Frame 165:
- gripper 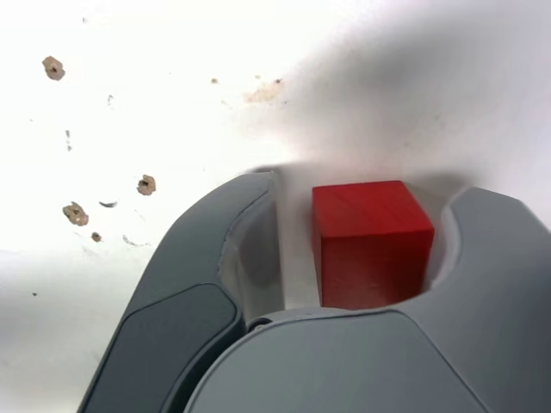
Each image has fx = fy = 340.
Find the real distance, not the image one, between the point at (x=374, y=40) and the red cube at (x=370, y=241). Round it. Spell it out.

seven centimetres

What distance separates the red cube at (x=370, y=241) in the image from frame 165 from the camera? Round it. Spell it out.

twelve centimetres

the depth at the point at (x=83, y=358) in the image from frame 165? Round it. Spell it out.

twenty-one centimetres

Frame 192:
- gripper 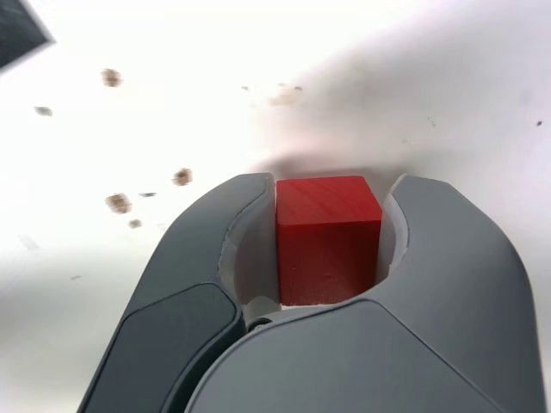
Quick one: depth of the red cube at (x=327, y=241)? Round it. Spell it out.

twelve centimetres

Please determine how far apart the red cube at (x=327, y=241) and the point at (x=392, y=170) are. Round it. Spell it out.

eight centimetres

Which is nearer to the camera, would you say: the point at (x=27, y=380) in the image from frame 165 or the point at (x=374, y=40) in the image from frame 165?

the point at (x=374, y=40) in the image from frame 165

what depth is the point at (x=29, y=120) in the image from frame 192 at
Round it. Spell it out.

sixteen centimetres

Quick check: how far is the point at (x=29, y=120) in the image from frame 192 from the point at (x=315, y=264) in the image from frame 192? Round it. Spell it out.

fifteen centimetres

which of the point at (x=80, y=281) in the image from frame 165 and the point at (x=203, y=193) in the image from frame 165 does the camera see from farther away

the point at (x=80, y=281) in the image from frame 165

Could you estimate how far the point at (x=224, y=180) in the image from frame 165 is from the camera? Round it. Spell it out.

fifteen centimetres

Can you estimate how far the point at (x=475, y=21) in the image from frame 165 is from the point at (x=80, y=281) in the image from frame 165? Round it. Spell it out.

twenty-one centimetres

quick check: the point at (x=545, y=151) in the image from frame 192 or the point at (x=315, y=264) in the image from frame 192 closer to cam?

the point at (x=315, y=264) in the image from frame 192

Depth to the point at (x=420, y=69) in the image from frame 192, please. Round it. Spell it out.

fifteen centimetres

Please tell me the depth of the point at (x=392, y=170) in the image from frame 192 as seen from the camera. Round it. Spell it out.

seventeen centimetres

